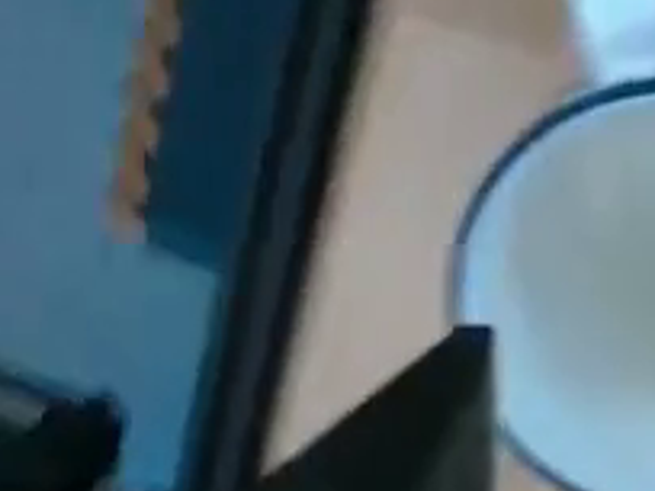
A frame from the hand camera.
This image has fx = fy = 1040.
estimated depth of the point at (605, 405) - 18.7 cm.
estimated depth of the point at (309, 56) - 30.1 cm.
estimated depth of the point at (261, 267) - 32.9 cm.
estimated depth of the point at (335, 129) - 30.6 cm.
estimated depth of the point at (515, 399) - 19.1 cm.
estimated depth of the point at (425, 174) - 30.0 cm.
